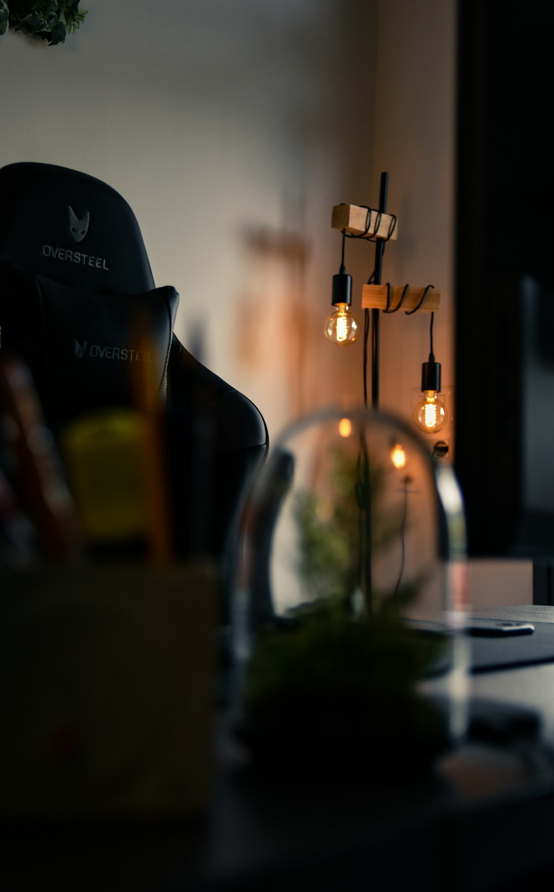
larger camera distance the wooden mounting block at (x=395, y=296) or the smartphone on desk at (x=498, y=628):
the wooden mounting block
